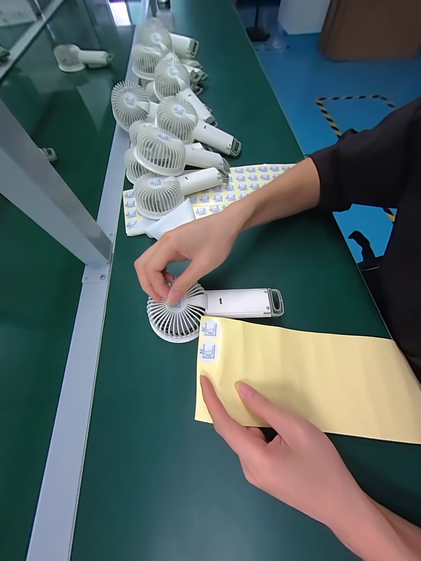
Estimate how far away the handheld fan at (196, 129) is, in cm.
41.7
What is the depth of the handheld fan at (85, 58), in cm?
63.9
